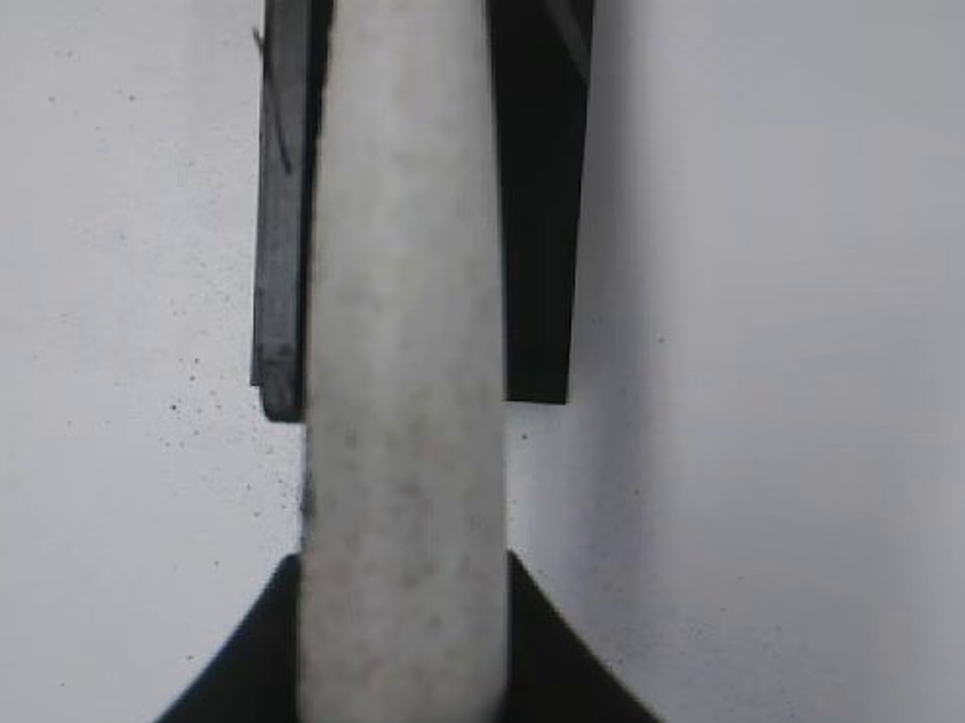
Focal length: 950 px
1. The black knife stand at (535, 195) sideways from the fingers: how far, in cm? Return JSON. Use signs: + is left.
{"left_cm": -3}
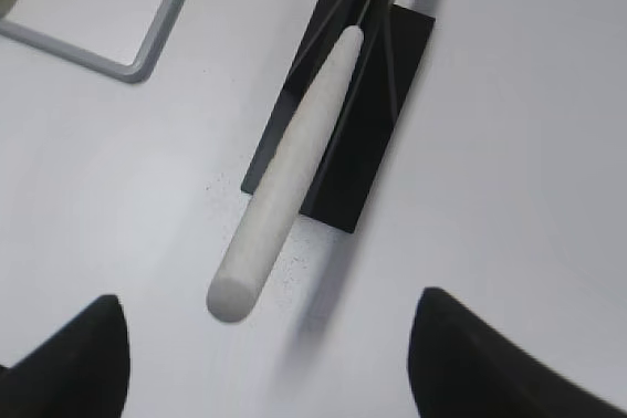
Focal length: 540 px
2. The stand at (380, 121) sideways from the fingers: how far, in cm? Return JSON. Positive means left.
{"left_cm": -8}
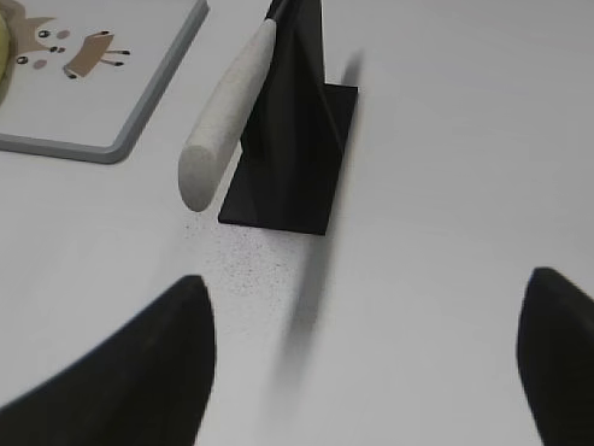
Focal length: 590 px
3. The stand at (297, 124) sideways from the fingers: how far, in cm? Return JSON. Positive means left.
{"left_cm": 5}
